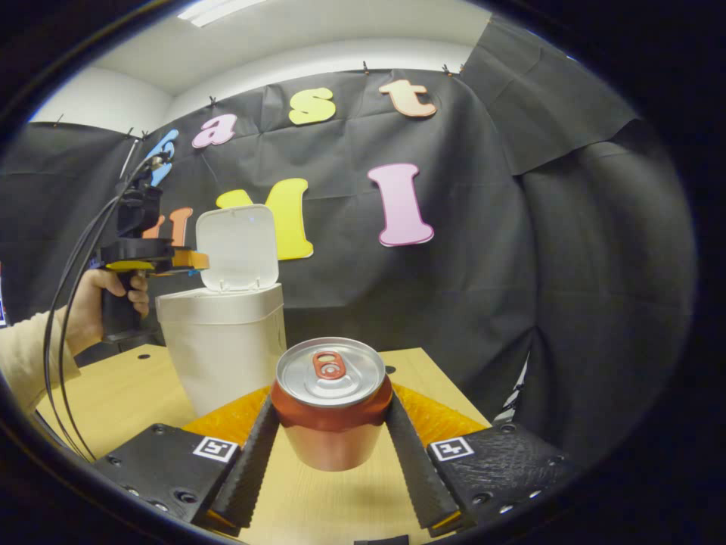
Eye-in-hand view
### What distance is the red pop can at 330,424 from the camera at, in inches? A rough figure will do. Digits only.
3

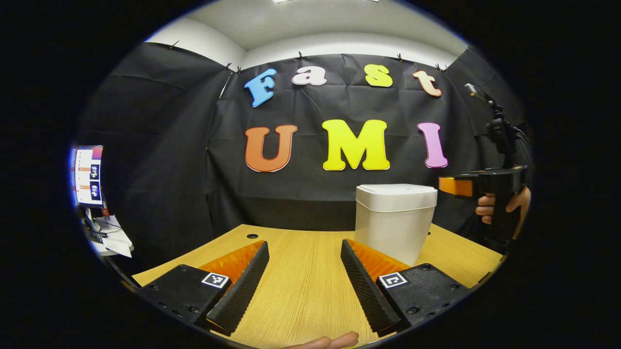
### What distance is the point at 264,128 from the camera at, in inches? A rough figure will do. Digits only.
35

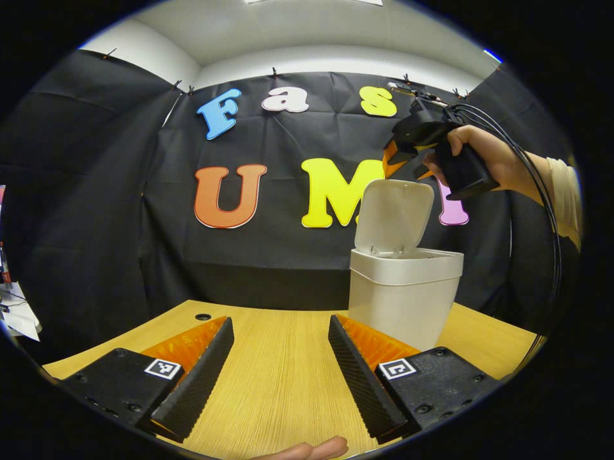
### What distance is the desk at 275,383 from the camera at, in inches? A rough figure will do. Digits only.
11

